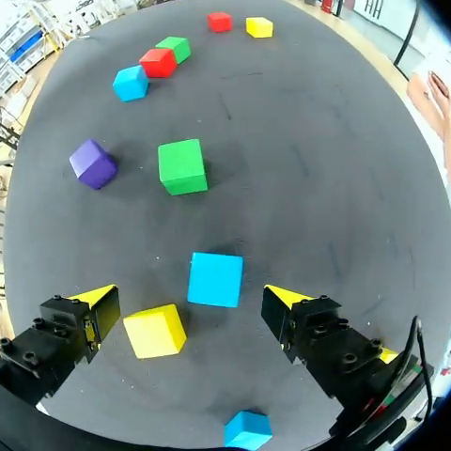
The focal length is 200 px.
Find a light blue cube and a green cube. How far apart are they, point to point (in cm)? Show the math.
Light blue cube: at (215, 278), depth ~ 11.1 cm
Green cube: at (183, 166), depth ~ 12.9 cm
Gap in the image plane ~ 7.2 cm
Depth gap = 12.9 - 11.1 = 1.8 cm
Straight-line distance = sqrt(gap in the image plane**2 + depth gap**2) = sqrt(7.2**2 + 1.8**2) = 7.4 cm
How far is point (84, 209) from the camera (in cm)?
16.8
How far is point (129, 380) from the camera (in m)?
0.13
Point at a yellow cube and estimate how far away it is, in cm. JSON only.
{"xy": [155, 331], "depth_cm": 10.7}
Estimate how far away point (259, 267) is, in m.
0.14
